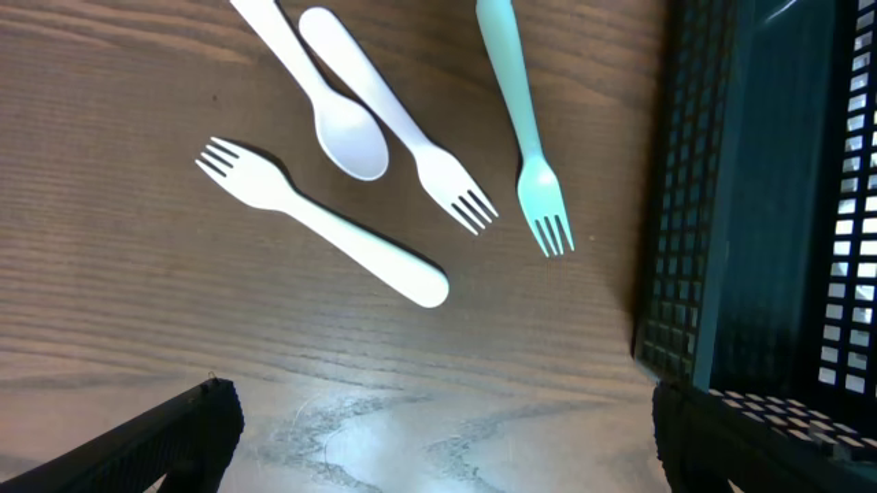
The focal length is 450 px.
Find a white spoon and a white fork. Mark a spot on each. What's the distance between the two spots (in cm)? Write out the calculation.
White spoon: pixel (348, 130), depth ≈ 25.3 cm
White fork: pixel (241, 171), depth ≈ 24.9 cm
Offset in the image plane ≈ 6.4 cm
Depth offset = 25.3 - 24.9 = 0.4 cm
Straight-line distance = √(offset in the image plane² + depth offset²) = √(6.4² + 0.4²) = 6.4 cm
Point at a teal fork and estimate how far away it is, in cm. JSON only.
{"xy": [540, 196], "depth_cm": 26.3}
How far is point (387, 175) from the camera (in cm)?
25.9
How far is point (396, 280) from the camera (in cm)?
25.7
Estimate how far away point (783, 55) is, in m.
0.28
